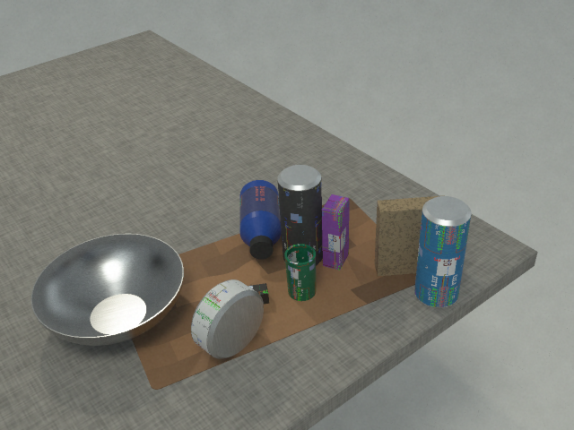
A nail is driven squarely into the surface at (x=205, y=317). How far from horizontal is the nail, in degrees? 43°
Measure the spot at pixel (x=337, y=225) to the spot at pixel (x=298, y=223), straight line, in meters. 0.049 m
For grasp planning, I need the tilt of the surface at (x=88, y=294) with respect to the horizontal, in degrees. 32°
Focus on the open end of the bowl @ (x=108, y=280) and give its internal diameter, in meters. 0.174 m
